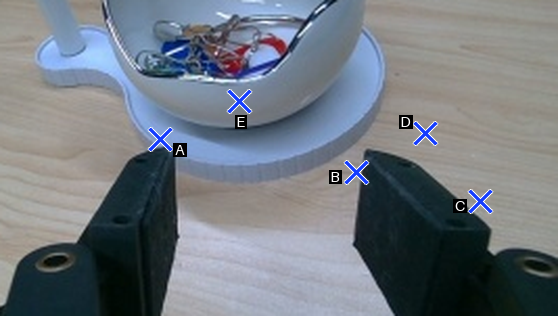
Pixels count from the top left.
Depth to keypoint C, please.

About 0.238 metres

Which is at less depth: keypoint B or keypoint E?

Keypoint E

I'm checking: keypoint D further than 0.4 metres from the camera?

No

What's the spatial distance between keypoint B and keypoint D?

About 0.049 metres

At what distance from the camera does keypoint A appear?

About 0.262 metres

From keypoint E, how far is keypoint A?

About 0.072 metres

